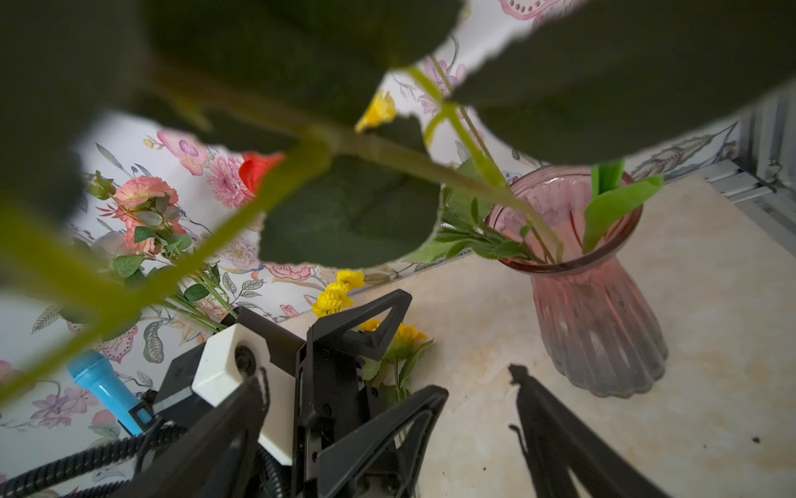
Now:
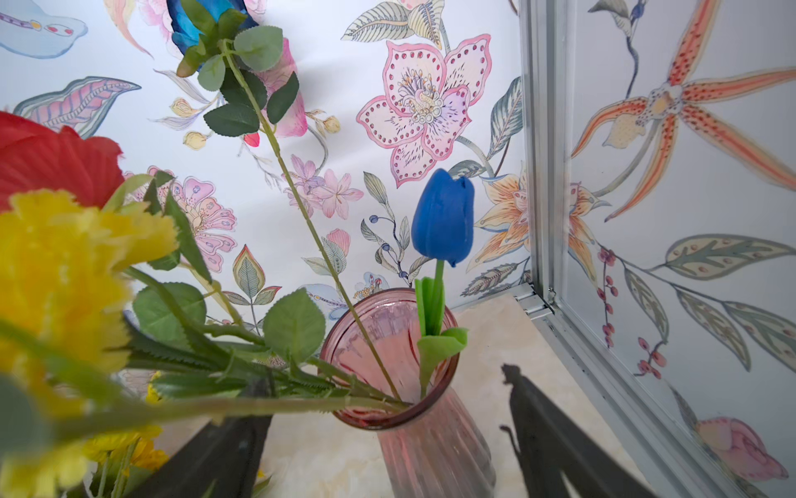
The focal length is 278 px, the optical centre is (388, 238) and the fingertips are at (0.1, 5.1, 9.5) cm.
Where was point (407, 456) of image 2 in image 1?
[568, 308]
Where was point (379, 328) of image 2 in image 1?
[537, 206]
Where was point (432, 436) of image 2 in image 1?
[597, 296]
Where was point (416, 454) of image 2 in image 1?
[577, 309]
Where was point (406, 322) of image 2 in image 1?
[567, 200]
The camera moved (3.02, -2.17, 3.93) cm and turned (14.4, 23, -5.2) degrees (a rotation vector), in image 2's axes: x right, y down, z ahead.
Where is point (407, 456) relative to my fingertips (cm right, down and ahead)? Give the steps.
Same point in image 1: (568, 308)
Lens distortion: small, but non-square pixels can throw off triangulation
Estimated depth ≈ 21.2 cm
Right of the camera ≈ 1.4 cm
Down from the camera ≈ 15.5 cm
From the fingertips = (right, down, depth) - fingertips = (1.4, 15.5, 21.2) - (0.1, 5.1, 9.5) = (1.3, 10.4, 11.7) cm
Would the fingertips close on that exact spot? no
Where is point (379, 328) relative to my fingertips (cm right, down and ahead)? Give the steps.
Same point in image 1: (537, 206)
Lens distortion: small, but non-square pixels can throw off triangulation
Estimated depth ≈ 22.5 cm
Right of the camera ≈ -0.8 cm
Down from the camera ≈ 6.8 cm
From the fingertips = (right, down, depth) - fingertips = (-0.8, 6.8, 22.5) - (0.1, 5.1, 9.5) = (-0.9, 1.7, 13.0) cm
Would the fingertips close on that exact spot? no
